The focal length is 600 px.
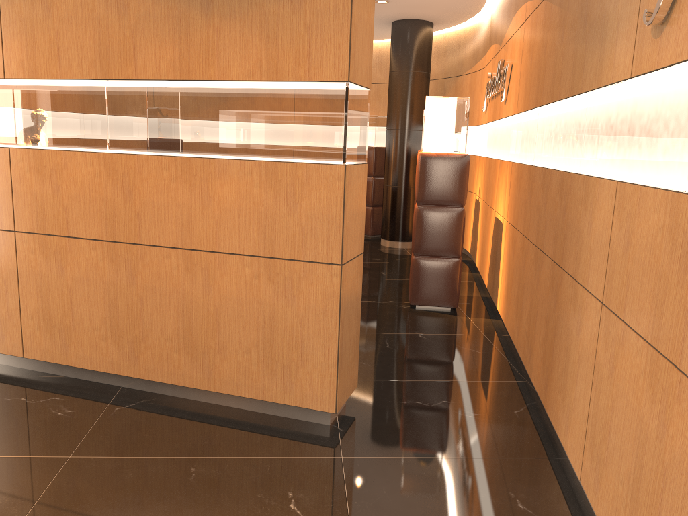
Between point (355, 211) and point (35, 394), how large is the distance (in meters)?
2.23

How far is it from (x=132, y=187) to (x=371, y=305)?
9.78ft

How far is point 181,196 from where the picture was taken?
3314mm

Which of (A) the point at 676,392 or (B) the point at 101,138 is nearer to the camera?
(A) the point at 676,392

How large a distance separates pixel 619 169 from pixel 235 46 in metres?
1.94

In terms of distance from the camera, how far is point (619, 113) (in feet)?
8.11

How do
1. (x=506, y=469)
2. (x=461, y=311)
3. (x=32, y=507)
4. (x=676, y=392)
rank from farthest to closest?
(x=461, y=311) → (x=506, y=469) → (x=32, y=507) → (x=676, y=392)

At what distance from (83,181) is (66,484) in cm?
170

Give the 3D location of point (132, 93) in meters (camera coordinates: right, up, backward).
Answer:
(-1.17, 0.91, -3.30)

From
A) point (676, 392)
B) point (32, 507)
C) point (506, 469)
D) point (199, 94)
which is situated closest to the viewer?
point (676, 392)

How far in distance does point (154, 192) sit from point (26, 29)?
3.99 feet

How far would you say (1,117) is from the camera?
3.60 meters

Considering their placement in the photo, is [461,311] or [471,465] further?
[461,311]

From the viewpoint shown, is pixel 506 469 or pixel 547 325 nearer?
pixel 506 469

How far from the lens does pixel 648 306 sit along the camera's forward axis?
2.04 m

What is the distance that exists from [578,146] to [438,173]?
8.07 ft

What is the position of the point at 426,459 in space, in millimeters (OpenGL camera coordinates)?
(421, -1021, -3022)

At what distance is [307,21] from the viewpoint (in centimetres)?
293

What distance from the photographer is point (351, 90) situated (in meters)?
2.98

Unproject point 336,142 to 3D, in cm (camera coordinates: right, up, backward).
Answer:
(-4, 58, -300)

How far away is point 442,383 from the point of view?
3.98 m

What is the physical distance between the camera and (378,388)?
3.86m

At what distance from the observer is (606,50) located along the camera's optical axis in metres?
2.68
